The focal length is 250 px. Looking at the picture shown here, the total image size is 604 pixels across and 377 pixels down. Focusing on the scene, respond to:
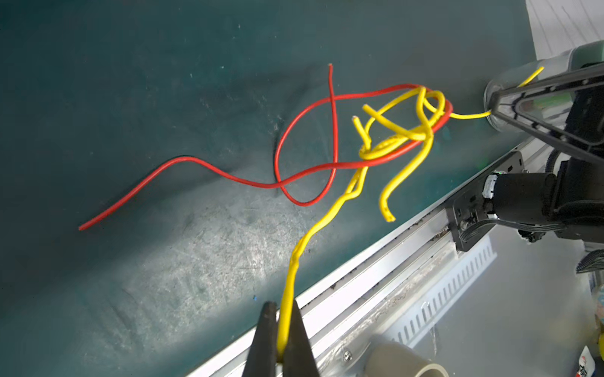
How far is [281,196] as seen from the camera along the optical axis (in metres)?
0.227

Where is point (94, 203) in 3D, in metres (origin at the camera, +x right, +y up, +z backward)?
(-0.138, -0.009, -0.154)

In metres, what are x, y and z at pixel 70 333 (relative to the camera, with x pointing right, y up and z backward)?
(-0.148, -0.087, -0.150)

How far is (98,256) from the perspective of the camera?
156 millimetres

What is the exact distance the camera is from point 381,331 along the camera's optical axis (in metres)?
0.293

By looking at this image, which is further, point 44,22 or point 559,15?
point 559,15

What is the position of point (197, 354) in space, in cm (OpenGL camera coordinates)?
(-8.2, -11.9, -19.2)

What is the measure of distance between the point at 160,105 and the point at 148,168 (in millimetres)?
44

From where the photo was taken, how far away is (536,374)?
483 millimetres

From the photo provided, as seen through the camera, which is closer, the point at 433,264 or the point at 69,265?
the point at 69,265

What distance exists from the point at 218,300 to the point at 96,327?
8.1 centimetres

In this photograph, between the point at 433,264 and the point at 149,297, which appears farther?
the point at 433,264

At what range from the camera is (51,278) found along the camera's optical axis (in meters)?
0.144

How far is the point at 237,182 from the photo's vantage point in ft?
0.674

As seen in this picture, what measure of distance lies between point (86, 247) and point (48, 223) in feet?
0.083

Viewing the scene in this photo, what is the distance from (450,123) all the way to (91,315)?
0.421m

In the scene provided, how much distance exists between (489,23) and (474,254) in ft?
1.073

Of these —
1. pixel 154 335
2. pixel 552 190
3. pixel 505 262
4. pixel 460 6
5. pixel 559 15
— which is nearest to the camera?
pixel 154 335

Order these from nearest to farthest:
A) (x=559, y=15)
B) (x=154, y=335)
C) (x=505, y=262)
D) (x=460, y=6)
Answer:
(x=154, y=335), (x=460, y=6), (x=505, y=262), (x=559, y=15)

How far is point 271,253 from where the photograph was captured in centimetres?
22.4

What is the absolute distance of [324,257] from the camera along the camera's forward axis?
25.3cm

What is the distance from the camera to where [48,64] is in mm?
138

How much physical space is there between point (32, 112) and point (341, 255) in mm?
264
